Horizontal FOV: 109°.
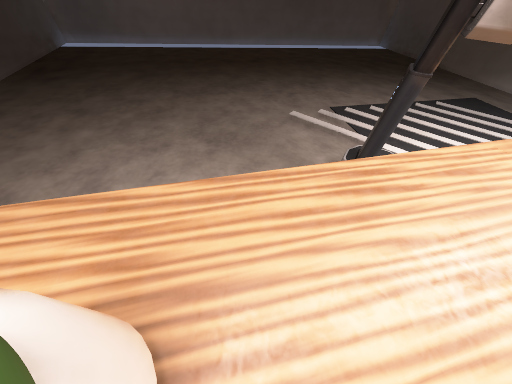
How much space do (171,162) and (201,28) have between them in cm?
504.3

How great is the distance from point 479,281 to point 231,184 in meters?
0.668

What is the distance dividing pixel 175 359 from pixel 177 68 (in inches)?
178.54

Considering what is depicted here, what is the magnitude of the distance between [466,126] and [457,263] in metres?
3.433

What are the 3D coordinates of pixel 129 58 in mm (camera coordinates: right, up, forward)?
(-2682, 2830, 3905)

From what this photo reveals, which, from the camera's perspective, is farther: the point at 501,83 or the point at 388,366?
the point at 501,83

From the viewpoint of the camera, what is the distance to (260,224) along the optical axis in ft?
1.650

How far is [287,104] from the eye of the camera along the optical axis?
282.4cm

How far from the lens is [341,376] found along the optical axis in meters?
0.314

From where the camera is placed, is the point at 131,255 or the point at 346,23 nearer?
the point at 131,255

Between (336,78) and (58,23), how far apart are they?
20.778 feet

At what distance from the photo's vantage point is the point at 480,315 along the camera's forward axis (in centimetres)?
38.6

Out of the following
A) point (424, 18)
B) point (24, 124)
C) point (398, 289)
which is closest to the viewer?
point (398, 289)

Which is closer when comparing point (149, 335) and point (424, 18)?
point (149, 335)

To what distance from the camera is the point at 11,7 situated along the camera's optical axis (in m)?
3.202

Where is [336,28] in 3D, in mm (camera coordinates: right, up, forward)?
(2428, 4931, 5554)

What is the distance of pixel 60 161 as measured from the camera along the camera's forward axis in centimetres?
174.0

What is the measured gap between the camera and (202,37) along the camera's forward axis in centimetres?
496.7

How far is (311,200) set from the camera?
1.866ft

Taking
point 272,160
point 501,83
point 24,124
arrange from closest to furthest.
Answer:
point 272,160 < point 24,124 < point 501,83

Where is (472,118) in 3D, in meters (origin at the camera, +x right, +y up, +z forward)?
(3.259, 1.106, 2.773)

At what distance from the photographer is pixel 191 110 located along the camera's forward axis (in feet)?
8.323

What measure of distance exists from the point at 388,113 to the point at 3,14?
5.892m
